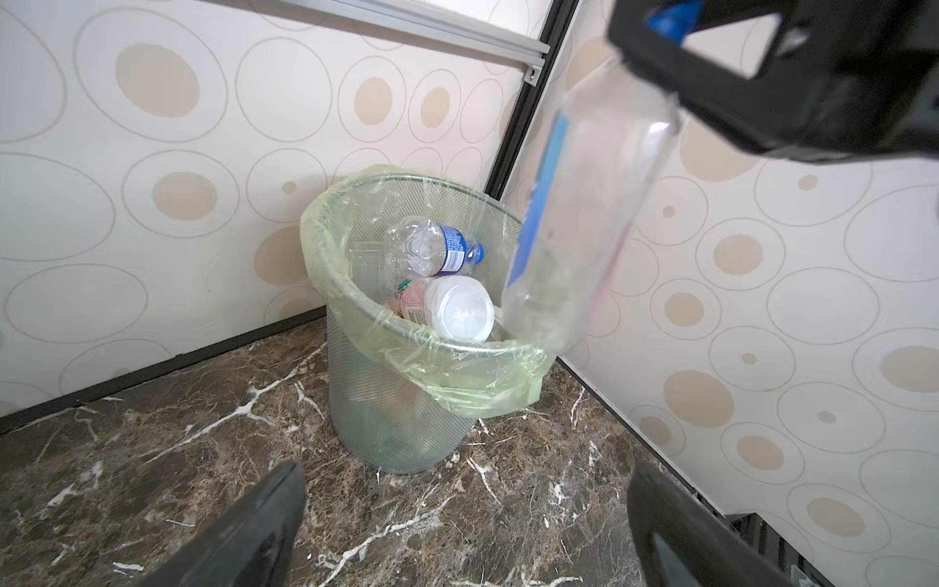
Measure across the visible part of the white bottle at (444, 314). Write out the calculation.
Physical size ≈ 4.3 cm
Edges: (442, 335), (450, 276)
Size in pixels = sqrt((450 - 442)^2 + (335 - 276)^2) = 60 px
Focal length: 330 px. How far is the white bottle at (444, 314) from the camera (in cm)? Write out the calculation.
Distance = focal length * physical size / size in pixels = 330 * 4.3 / 60 = 23.6 cm
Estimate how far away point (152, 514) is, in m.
0.336
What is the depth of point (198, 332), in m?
0.478
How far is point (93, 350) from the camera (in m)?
0.397
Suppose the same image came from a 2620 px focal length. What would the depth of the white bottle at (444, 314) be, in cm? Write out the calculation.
Distance = focal length * physical size / size in pixels = 2620 * 4.3 / 60 = 187.8 cm
